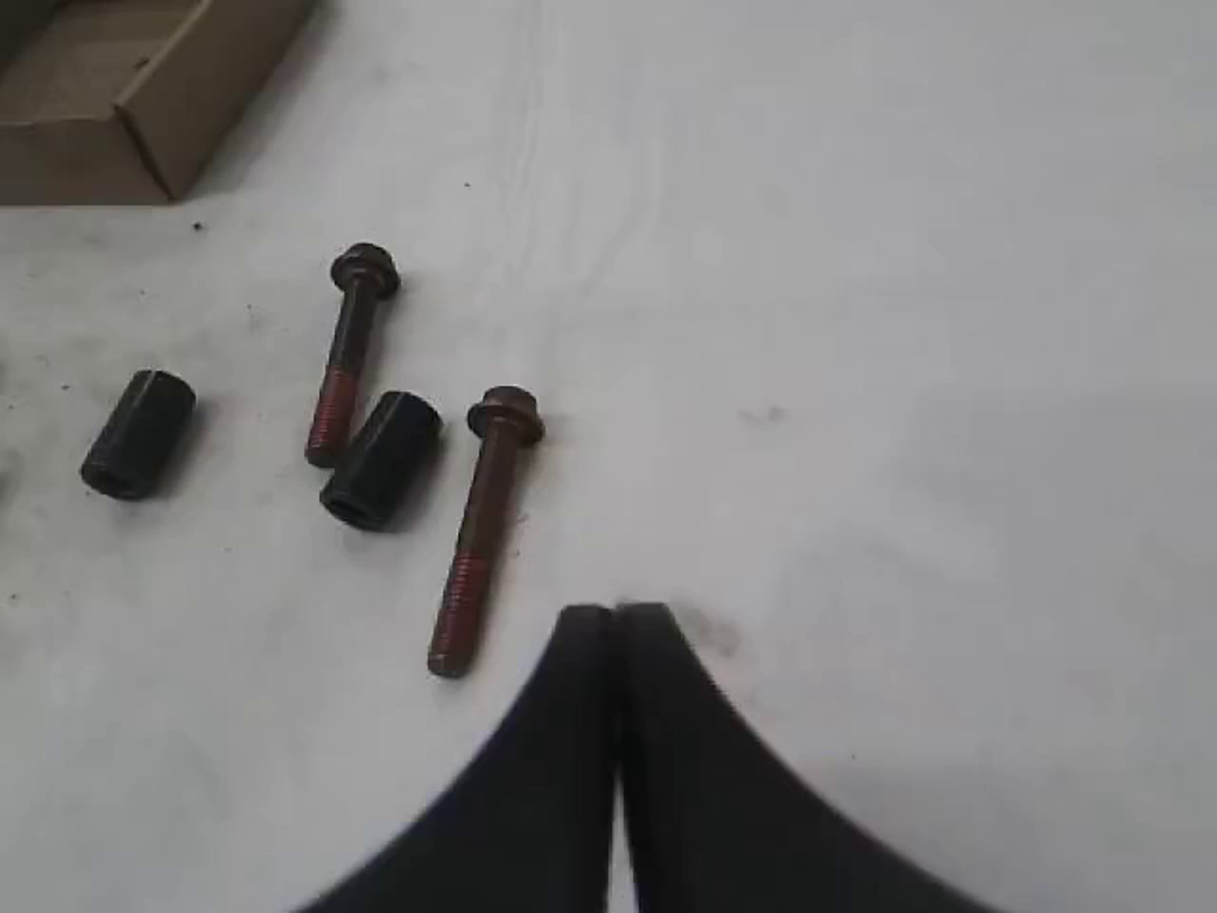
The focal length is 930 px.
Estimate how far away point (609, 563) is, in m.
0.217
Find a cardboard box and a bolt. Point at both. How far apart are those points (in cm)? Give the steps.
Cardboard box: at (124, 94), depth ≈ 30.5 cm
Bolt: at (504, 419), depth ≈ 23.6 cm
Gap in the image plane ≈ 16.8 cm
Depth gap = 30.5 - 23.6 = 6.9 cm
Distance = sqrt(gap in the image plane^2 + depth gap^2) = sqrt(16.8^2 + 6.9^2) = 18.2 cm
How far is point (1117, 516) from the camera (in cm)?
20.7
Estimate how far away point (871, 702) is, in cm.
19.0
